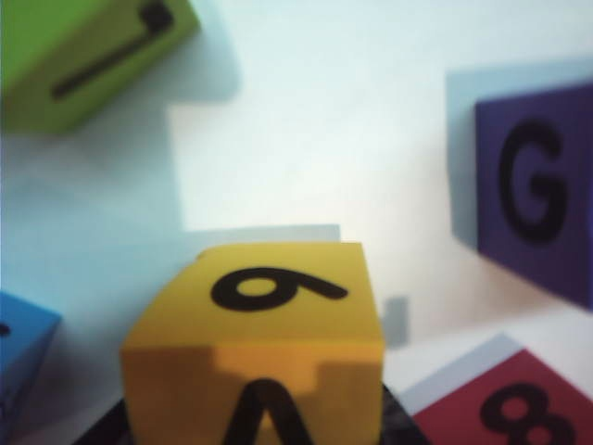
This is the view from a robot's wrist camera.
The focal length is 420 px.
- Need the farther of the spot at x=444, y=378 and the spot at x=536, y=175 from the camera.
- The spot at x=444, y=378.
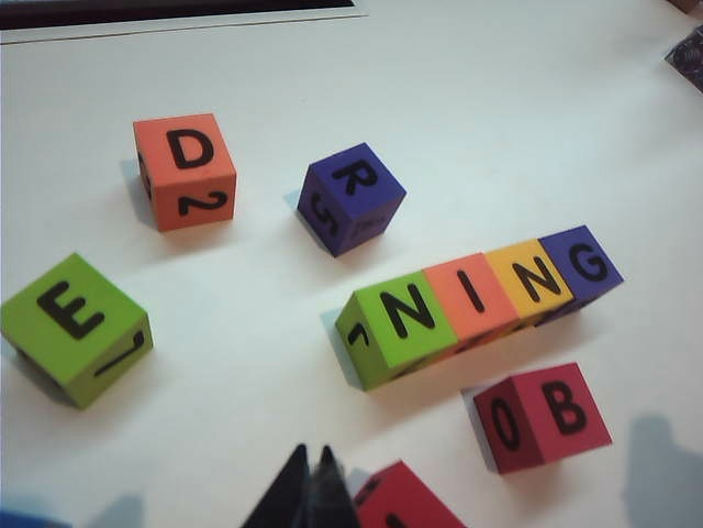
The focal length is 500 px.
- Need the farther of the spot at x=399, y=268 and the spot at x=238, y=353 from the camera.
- The spot at x=399, y=268.
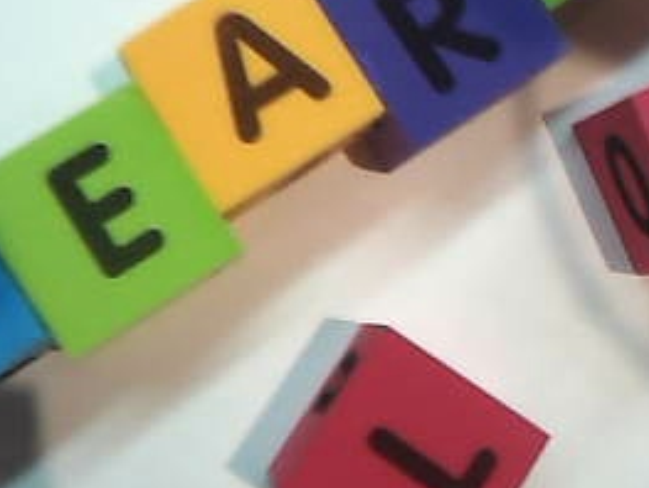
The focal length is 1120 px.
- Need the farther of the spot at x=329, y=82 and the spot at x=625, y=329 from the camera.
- The spot at x=625, y=329.
